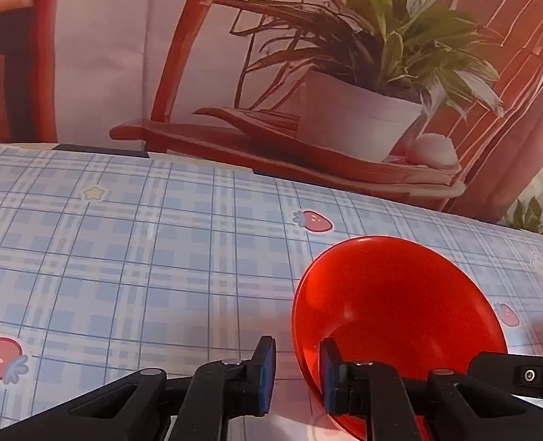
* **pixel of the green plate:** Green plate not visible
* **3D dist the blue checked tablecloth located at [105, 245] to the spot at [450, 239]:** 0.289 m
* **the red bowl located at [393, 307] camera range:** 0.196 m
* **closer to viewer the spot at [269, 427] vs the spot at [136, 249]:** The spot at [269, 427]
